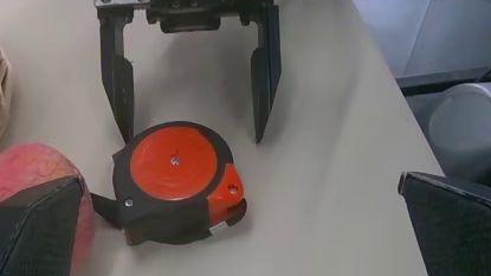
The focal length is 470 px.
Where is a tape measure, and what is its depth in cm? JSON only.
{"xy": [178, 184], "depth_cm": 23.3}
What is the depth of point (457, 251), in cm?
8.2
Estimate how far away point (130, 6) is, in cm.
25.3
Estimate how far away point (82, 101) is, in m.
0.309
